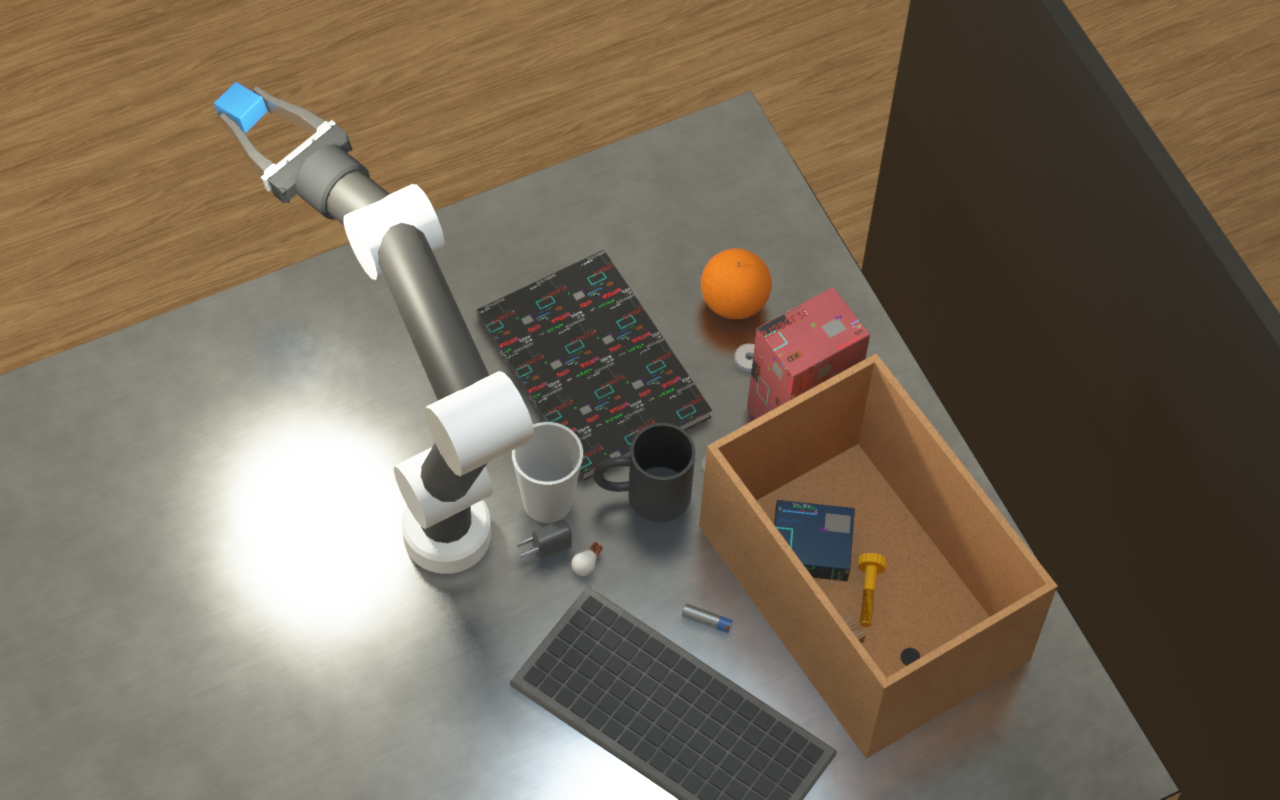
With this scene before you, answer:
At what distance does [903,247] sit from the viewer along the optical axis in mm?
3428

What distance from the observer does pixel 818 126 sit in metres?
4.200

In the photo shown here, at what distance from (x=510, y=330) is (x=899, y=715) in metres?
0.600

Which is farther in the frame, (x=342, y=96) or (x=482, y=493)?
(x=342, y=96)

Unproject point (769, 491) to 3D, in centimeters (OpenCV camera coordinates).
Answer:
(13.3, 9.4, 283.2)

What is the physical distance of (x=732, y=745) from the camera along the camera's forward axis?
2684mm

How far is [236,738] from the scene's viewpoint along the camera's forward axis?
2688 millimetres

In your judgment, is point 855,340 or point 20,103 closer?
point 855,340

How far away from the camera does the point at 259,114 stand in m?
2.772

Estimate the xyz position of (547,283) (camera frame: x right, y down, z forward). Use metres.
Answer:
(-0.099, -0.124, 2.940)

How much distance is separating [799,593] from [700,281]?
0.463m

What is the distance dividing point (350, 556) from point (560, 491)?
0.750ft

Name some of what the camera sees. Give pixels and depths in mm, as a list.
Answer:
- keyboard (667, 710): 2701 mm
- mug (655, 472): 2843 mm

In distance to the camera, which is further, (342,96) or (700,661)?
(342,96)

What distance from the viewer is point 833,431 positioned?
9.197 ft

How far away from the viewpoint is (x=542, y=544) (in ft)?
9.066

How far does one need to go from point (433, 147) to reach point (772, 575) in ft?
5.374

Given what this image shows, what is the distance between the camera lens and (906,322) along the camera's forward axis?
3.519m
